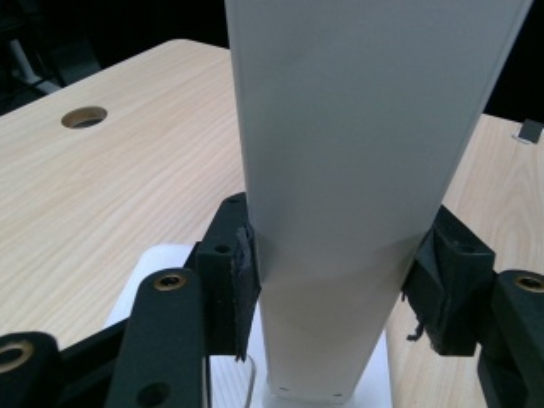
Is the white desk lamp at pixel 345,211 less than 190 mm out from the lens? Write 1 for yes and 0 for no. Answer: 1
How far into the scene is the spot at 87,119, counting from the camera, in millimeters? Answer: The depth is 433 mm.
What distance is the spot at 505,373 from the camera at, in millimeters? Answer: Roughly 67 mm.
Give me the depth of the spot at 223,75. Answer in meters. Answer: Maybe 0.513 m.
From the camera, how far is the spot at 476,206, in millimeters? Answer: Estimated at 313 mm.
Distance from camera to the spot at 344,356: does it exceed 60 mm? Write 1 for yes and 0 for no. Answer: 1
